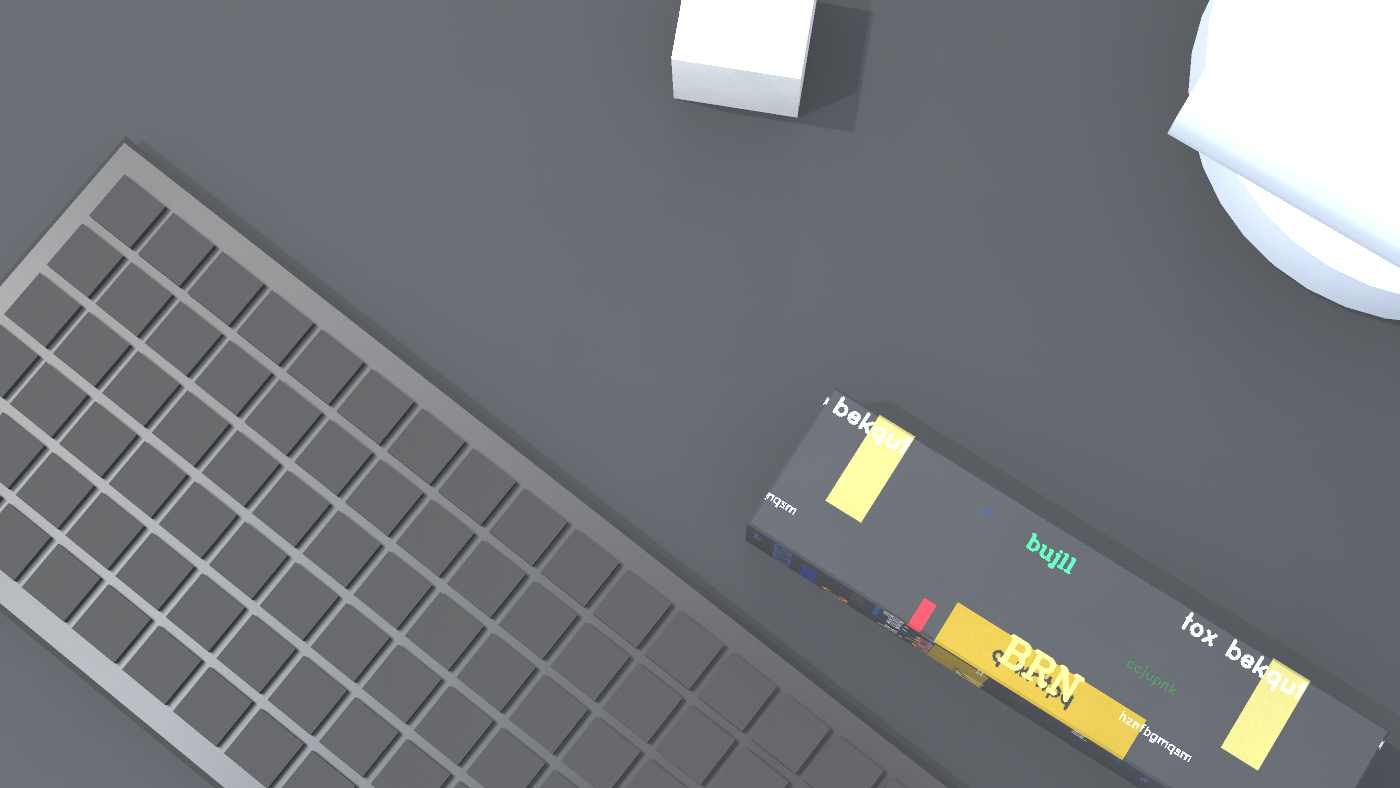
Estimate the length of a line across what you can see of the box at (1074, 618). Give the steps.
Actual span: about 5.0 cm
Opposite edges: (1017, 711), (1111, 559)
Span in the image = sqrt((1111 - 1017)^2 + (711 - 559)^2) = 179 px
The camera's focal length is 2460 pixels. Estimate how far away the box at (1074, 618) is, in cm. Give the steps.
Depth = focal length * actual span / span in the image = 2460 * 5.0 / 179 = 68.7 cm
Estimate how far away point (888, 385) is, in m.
0.73
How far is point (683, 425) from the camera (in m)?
0.73
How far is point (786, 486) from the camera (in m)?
0.69
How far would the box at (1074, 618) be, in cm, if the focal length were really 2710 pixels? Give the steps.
Depth = focal length * actual span / span in the image = 2710 * 5.0 / 179 = 75.7 cm
